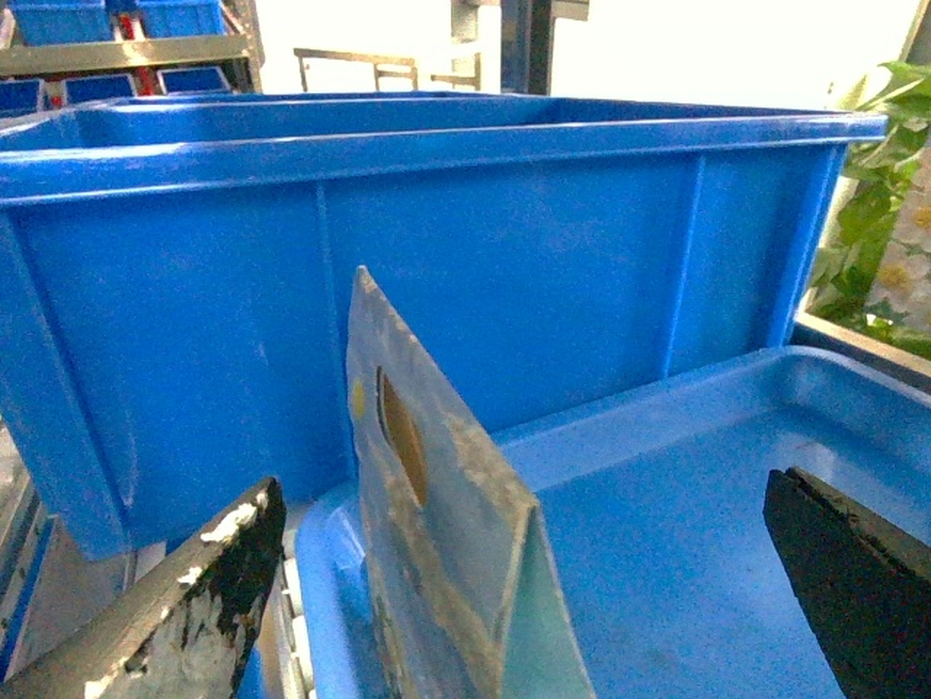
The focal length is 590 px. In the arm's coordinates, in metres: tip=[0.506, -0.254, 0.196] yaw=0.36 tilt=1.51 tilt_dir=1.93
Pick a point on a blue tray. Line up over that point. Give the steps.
Blue tray: at (648, 476)
Where the gripper would land: (531, 496)
Gap right in the image ≈ 0.090 m
Gap up in the image ≈ 0.168 m
Image right, in the arm's axes = (cos(yaw), sin(yaw)) = (cos(0.36), sin(0.36)) = (0.936, 0.352)
Image up, in the arm's axes = (-sin(yaw), cos(yaw)) = (-0.352, 0.936)
Move = gap right · image right + gap up · image up = 0.090 · (0.936, 0.352) + 0.168 · (-0.352, 0.936) = (0.025, 0.189) m
Goal = tip + move = (0.506, -0.254) + (0.025, 0.189) = (0.531, -0.065) m
Length of the move = √(0.025² + 0.189²) = 0.191 m
Lined up already (within 0.02 m)? 0.191 ≥ 0.02, so no
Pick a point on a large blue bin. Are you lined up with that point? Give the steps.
Large blue bin: at (560, 243)
Where the gripper would land: (531, 496)
Gap right in the image ≈ 0.035 m
Gap up in the image ≈ 0.212 m
Image right, in the arm's axes = (cos(yaw), sin(yaw)) = (cos(0.36), sin(0.36)) = (0.936, 0.352)
Image up, in the arm's axes = (-sin(yaw), cos(yaw)) = (-0.352, 0.936)
Move = gap right · image right + gap up · image up = 0.035 · (0.936, 0.352) + 0.212 · (-0.352, 0.936) = (-0.042, 0.211) m
Goal = tip + move = (0.506, -0.254) + (-0.042, 0.211) = (0.464, -0.043) m
Length of the move = √((-0.042)² + 0.211²) = 0.215 m
Lined up (within 0.02 m)? 0.215 ≥ 0.02, so no
